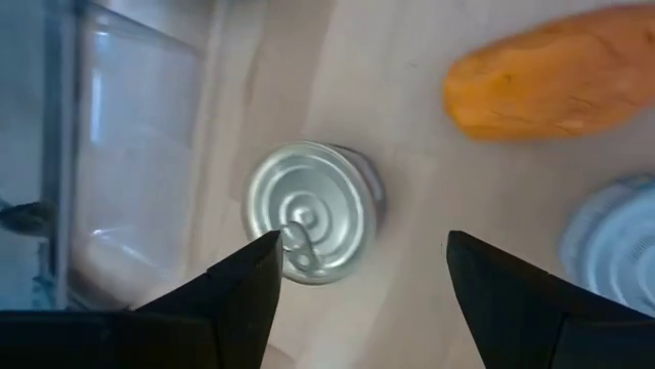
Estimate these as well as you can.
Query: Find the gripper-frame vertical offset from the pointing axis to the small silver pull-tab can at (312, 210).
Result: Down by 2.1cm.
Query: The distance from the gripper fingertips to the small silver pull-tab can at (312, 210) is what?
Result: Approximately 8.2cm.
